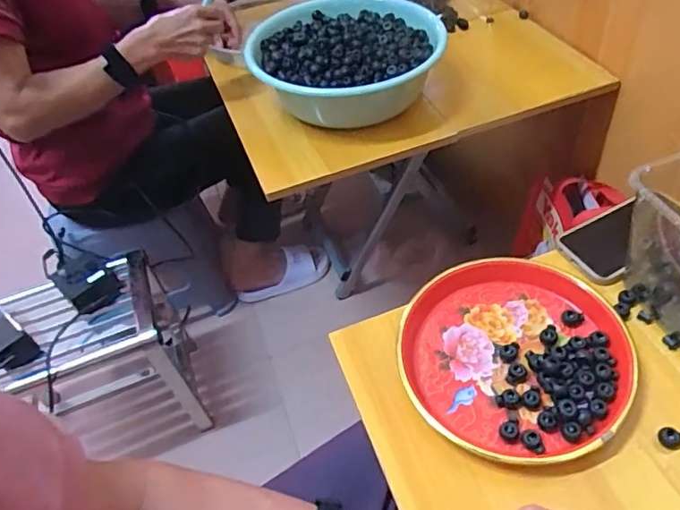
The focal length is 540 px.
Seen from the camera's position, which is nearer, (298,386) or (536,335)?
(536,335)

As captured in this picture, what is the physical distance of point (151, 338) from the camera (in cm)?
80.9

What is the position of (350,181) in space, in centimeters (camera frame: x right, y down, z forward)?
(2.9, -19.4, 141.9)

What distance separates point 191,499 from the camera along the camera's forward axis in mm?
376

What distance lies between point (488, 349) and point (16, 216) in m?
1.655

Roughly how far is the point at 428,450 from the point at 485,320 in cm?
14.7

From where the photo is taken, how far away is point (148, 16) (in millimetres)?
748

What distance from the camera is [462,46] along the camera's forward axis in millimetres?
954

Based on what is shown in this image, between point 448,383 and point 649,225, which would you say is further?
point 649,225

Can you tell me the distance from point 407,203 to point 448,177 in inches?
5.32

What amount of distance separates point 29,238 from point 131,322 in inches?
44.38

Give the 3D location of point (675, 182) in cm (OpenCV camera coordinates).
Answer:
(44.9, -9.8, 69.0)

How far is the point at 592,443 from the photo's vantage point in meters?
0.435

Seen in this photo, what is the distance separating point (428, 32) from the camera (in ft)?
2.601

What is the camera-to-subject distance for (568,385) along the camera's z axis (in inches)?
19.03

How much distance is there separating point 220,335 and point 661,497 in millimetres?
880

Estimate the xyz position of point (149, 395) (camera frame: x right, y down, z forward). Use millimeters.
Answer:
(-350, 260, 1030)

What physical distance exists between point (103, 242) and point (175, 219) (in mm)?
139

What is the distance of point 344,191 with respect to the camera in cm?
144.2

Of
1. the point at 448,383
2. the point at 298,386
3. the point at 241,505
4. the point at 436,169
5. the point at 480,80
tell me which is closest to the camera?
the point at 241,505

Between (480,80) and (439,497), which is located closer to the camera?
(439,497)

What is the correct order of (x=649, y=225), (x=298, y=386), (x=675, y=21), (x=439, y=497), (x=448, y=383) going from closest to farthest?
(x=439, y=497) → (x=448, y=383) → (x=649, y=225) → (x=675, y=21) → (x=298, y=386)

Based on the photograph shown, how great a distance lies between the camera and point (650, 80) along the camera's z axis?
757mm
